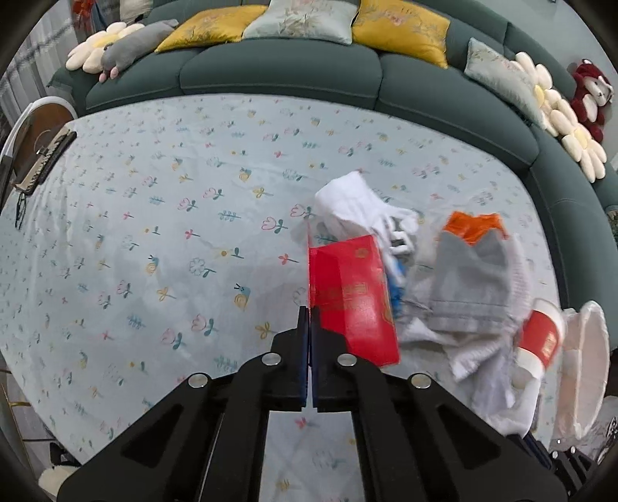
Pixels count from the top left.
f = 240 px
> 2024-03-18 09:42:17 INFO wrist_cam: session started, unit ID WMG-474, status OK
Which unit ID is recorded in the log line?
WMG-474
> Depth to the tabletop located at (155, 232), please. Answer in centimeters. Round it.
Estimated at 20 centimeters.
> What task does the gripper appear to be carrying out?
The gripper appears to be picking up or moving a flat red item.
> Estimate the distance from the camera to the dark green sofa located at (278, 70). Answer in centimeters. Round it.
Close to 57 centimeters.
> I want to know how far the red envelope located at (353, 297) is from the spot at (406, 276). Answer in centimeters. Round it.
~8 centimeters
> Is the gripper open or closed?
The gripper appears to be closed, with its fingers together at the tip.
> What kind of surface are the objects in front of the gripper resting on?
A pale, floral-patterned covered surface
